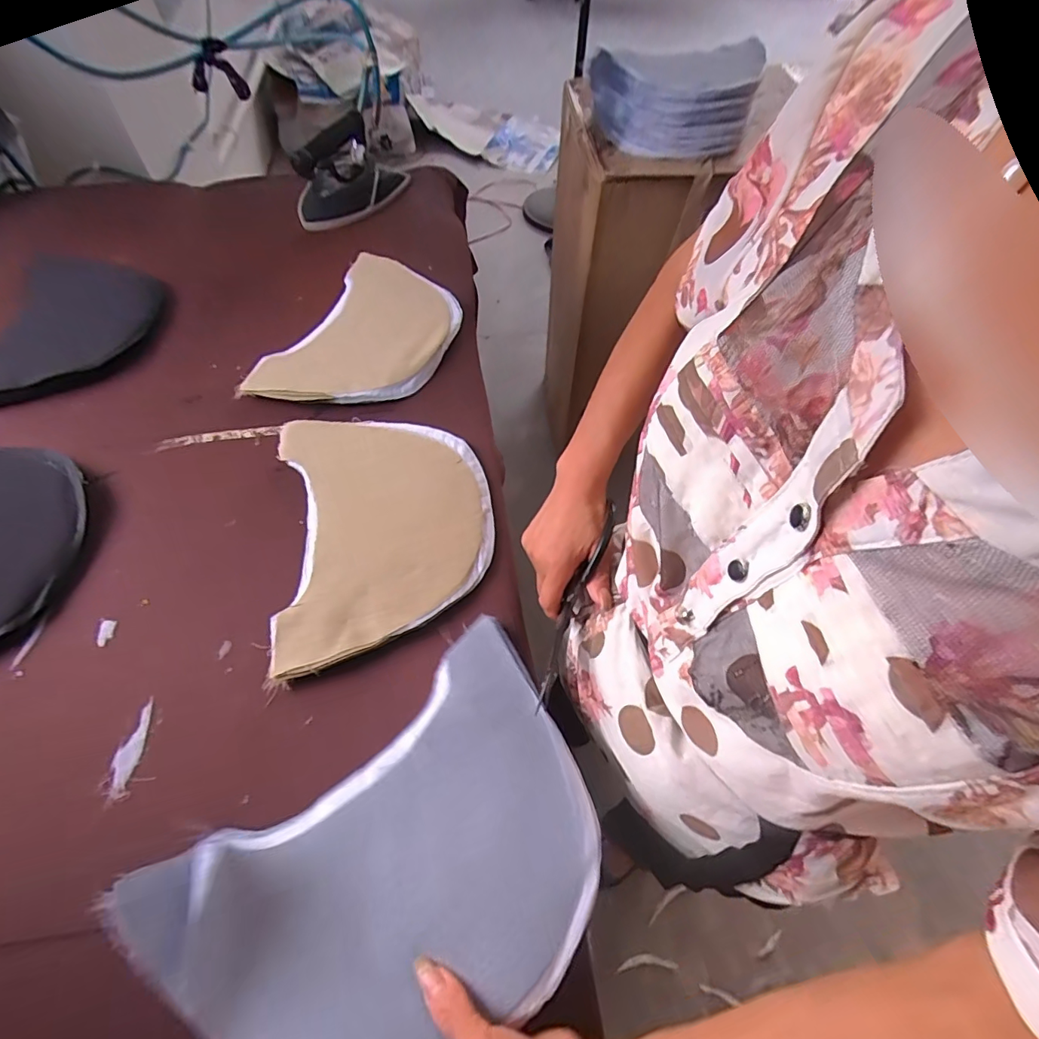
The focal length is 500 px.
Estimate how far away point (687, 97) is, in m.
0.838
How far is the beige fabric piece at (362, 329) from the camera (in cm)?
66.6
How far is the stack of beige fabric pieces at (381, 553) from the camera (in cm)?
52.6
